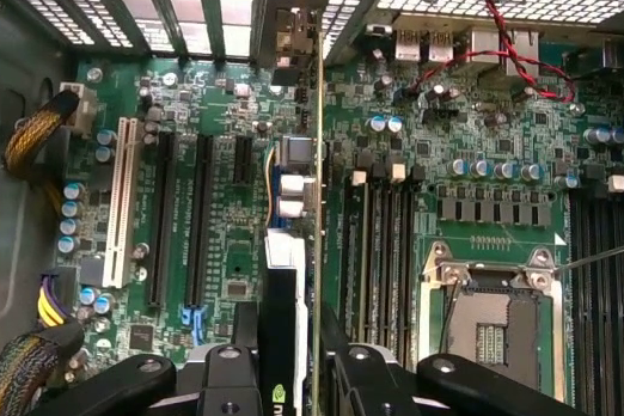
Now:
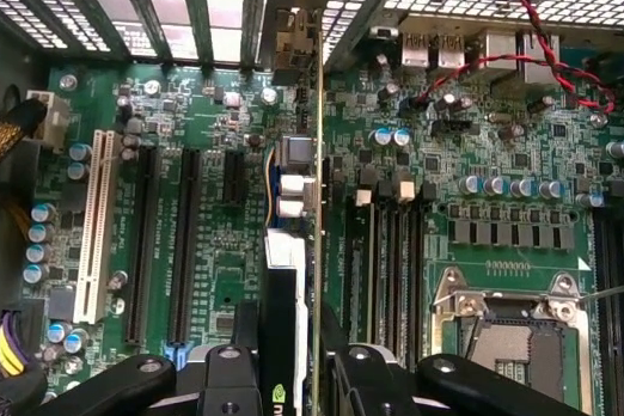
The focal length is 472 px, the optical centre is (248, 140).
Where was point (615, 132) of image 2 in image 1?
[592, 120]
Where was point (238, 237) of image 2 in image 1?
[247, 213]
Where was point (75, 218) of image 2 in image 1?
[102, 196]
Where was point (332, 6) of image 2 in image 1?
[330, 9]
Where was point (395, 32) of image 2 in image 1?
[389, 30]
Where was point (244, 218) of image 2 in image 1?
[252, 196]
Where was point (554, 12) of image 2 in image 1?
[534, 9]
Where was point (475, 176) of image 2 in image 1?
[461, 159]
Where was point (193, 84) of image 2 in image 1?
[206, 76]
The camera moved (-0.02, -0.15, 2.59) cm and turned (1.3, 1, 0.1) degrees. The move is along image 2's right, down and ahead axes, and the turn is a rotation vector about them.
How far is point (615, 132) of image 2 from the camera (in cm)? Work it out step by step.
In image 1: (592, 120)
Lens distortion: small
With the camera's turn undone = (592, 120) rotated by (-1.3, -1, -0.1) degrees = (579, 130)
Disparity in x = 579 - 615 = -36 px
Pixels from centre = 579 - 248 = 331 px
Depth = (focal length * move right - pixels from centre * move ahead) / disparity = (472 * (-0.02) - 331 * 2.59) / (-36) = (-9.44 - 857.29) / (-36) = -866.73 / (-36) = 24.1 cm
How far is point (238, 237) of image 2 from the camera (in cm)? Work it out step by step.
In image 1: (247, 213)
Lens distortion: small
With the camera's turn undone = (247, 213) rotated by (-1.3, -1, -0.1) degrees = (239, 224)
Disparity in y = 224 - 237 = -13 px
Pixels from centre = 224 - 140 = 84 px
Depth = (focal length * move down - pixels from centre * move ahead) / disparity = (472 * (-0.15) - 84 * 2.59) / (-13) = (-70.8 - 217.56) / (-13) = -288.36 / (-13) = 22.2 cm
